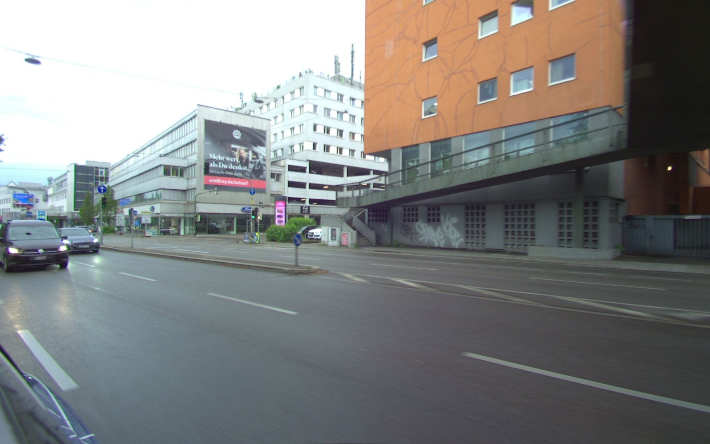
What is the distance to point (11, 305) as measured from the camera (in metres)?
7.28

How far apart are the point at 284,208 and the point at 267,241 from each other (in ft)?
18.7

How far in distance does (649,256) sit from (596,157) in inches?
277

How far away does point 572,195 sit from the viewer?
748 inches

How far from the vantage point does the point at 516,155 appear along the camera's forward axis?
1784cm

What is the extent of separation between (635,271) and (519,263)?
430 centimetres

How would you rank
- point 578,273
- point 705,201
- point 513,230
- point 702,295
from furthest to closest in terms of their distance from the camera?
point 705,201 → point 513,230 → point 578,273 → point 702,295

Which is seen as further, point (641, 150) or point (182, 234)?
point (182, 234)

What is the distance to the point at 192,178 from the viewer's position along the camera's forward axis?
184ft

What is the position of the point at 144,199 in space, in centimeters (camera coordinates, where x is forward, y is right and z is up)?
(6405, -3552, 365)

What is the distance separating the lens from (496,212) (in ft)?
72.7

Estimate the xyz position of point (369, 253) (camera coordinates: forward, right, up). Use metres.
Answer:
(22.98, 1.28, -1.97)

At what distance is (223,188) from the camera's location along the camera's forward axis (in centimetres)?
5605

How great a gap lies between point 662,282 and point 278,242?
29.8 m

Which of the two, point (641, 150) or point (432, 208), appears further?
point (432, 208)

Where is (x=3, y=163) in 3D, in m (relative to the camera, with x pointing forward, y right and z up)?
(42.72, -40.10, 6.41)

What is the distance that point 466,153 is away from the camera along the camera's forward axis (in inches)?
782

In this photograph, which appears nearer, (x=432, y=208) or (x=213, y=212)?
(x=432, y=208)

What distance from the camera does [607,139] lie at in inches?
593

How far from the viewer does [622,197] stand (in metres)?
19.3

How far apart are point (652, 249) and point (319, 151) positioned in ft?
179

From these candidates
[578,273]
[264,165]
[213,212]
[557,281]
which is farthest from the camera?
[264,165]

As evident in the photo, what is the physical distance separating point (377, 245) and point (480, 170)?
11382 mm
